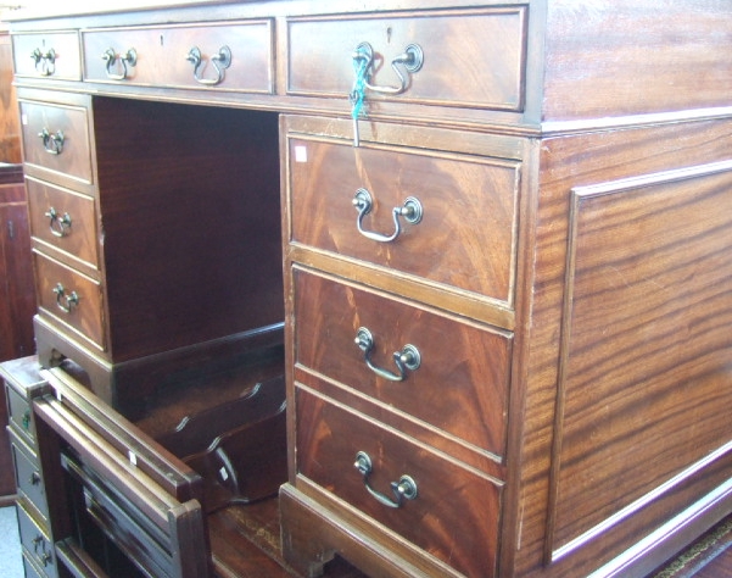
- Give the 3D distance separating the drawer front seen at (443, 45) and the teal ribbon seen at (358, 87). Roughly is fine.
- It comes to 15 centimetres.
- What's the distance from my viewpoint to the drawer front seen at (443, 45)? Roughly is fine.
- Approximately 150 centimetres.
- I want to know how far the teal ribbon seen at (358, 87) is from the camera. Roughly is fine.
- I'd estimate 161 centimetres.
